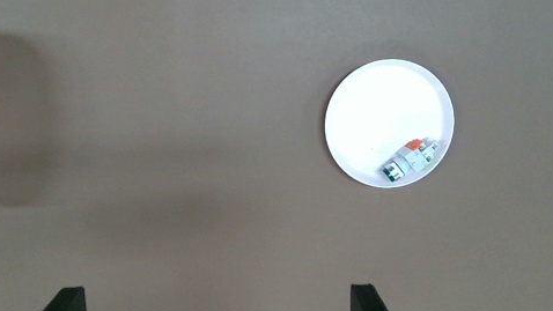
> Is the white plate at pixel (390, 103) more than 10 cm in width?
Yes.
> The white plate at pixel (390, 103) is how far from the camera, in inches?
About 25.4 in.
